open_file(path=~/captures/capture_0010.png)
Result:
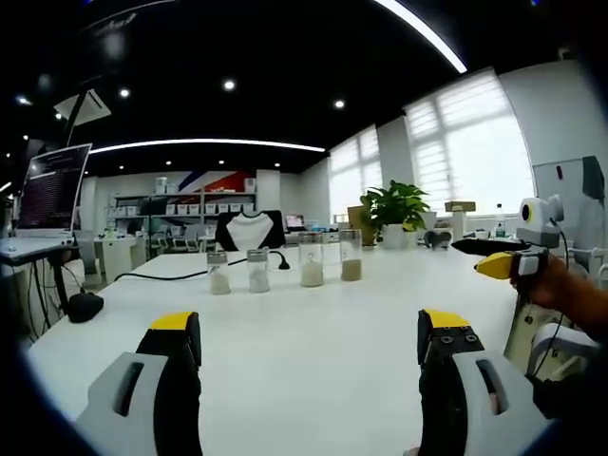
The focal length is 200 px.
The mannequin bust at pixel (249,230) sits 1.3 metres from the camera.
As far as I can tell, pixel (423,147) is 2.3 metres from the camera.
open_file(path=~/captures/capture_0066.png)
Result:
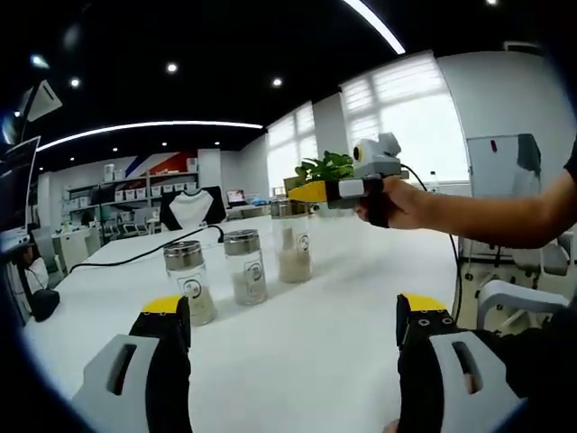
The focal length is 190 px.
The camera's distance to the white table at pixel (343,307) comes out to 0.2 metres.
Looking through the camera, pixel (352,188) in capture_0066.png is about 0.2 metres away.
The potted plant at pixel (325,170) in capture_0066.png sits 1.0 metres from the camera.
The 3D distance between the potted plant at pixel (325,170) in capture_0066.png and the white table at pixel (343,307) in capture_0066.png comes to 0.9 metres.
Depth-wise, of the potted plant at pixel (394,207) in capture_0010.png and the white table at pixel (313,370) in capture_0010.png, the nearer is the white table.
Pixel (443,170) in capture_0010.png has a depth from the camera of 2.1 metres.
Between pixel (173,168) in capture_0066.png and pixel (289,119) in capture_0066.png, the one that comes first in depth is pixel (289,119) in capture_0066.png.
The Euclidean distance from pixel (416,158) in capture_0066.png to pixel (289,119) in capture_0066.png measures 2.7 metres.
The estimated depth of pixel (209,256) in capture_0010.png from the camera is 0.4 metres.
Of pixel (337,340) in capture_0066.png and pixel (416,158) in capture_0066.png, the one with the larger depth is pixel (416,158) in capture_0066.png.
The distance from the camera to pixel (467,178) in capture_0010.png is 1.8 metres.
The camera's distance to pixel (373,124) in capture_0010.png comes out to 3.1 metres.
